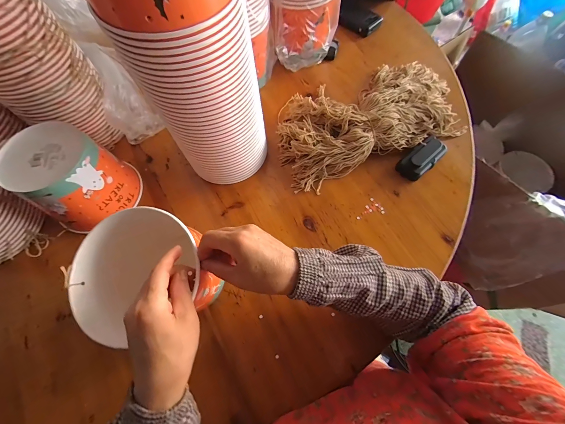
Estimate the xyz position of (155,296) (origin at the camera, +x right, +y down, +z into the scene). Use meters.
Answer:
(-0.117, 0.077, 0.224)

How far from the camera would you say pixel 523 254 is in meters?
0.591

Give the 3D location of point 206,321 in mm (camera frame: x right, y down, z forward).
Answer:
(-124, 179, 399)

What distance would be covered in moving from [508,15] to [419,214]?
6.664ft

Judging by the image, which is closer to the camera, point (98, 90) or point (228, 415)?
point (228, 415)

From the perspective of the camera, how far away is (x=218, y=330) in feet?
1.300

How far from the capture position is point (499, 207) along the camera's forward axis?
0.587 metres

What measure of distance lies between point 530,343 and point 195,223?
1394 mm

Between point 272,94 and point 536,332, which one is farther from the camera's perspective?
point 536,332

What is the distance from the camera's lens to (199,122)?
1.289 feet

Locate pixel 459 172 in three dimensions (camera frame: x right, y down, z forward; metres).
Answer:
(0.352, -0.079, 0.488)

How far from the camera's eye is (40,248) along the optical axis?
17.97 inches

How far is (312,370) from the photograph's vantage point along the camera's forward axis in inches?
14.57

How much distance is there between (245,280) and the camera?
0.260m

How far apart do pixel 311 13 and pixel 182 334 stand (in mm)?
615

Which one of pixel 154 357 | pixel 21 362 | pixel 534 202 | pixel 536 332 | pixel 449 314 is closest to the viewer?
pixel 154 357

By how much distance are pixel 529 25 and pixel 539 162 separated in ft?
4.202

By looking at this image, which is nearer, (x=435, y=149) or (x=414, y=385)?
(x=414, y=385)

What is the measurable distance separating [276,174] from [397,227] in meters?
0.252

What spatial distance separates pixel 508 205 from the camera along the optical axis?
1.863 ft

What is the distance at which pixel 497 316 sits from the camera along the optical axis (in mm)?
1045

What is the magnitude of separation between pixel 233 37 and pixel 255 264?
29.5 cm

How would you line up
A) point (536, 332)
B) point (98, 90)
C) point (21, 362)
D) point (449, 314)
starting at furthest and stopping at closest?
point (536, 332) → point (98, 90) → point (21, 362) → point (449, 314)
